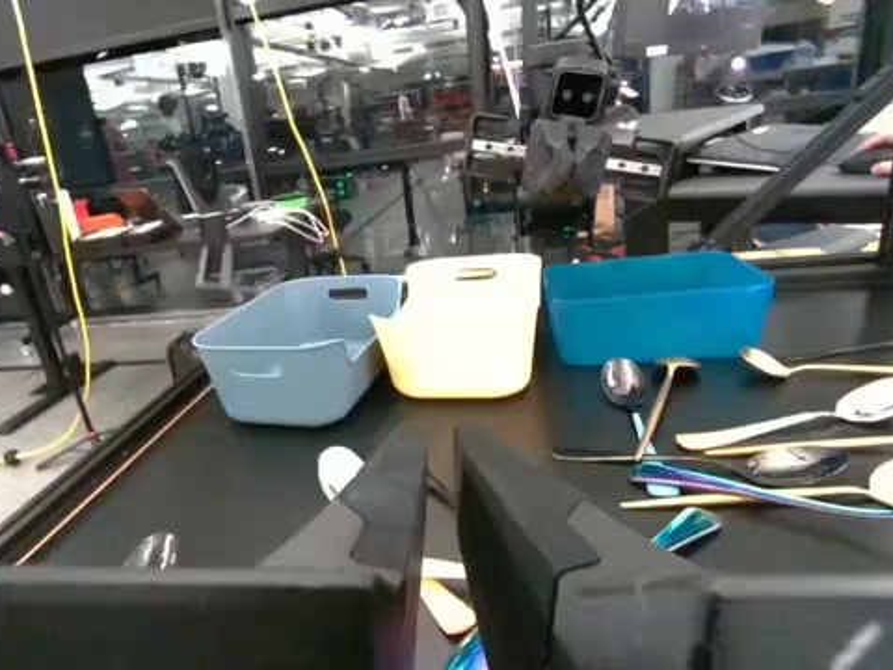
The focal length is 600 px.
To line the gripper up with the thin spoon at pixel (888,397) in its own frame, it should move 33.6 cm to the right and 11.9 cm down.
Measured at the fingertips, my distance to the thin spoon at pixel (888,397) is 45.0 cm.
